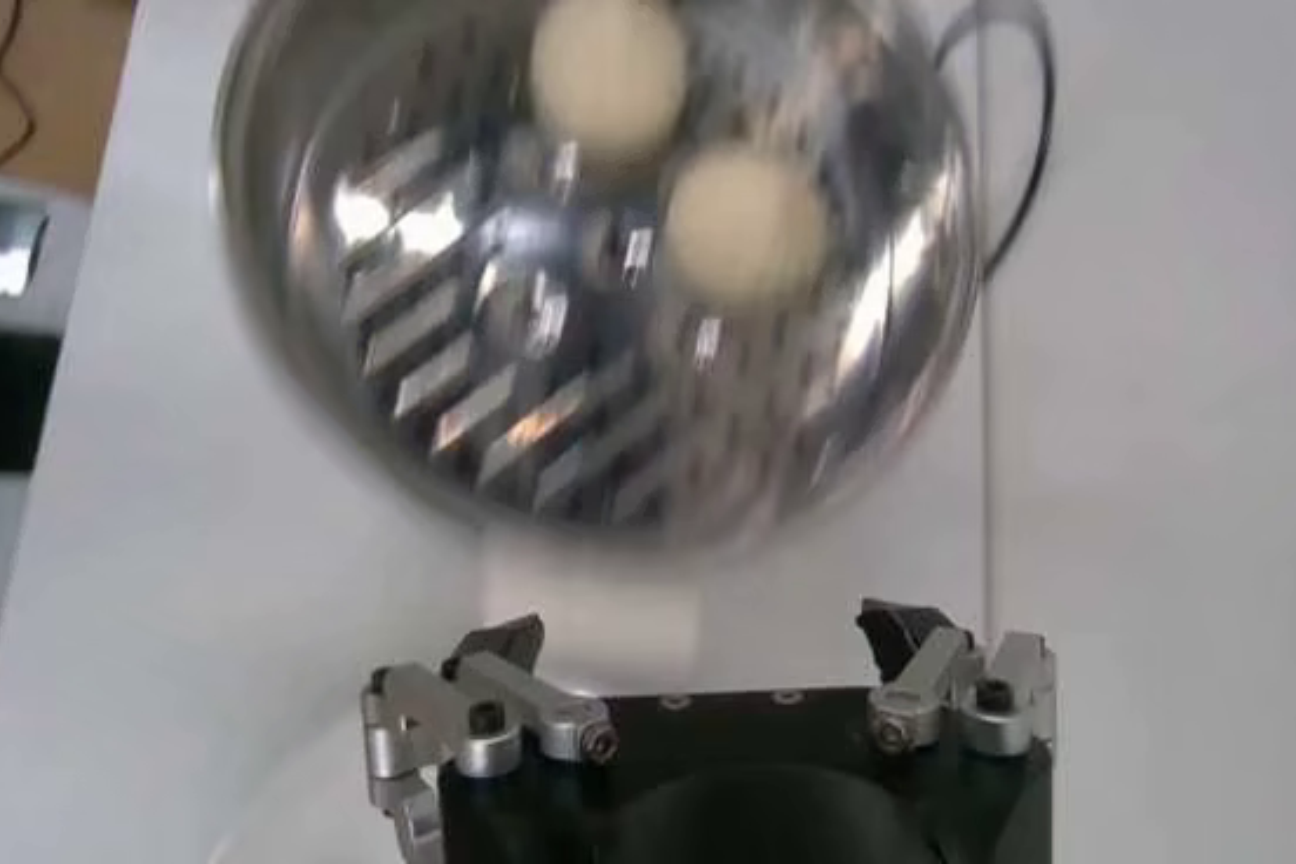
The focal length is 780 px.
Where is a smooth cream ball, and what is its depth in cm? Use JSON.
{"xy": [747, 219], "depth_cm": 32.9}
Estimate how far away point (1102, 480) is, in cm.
53.1
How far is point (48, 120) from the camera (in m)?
1.173
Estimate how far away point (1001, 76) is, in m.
0.589
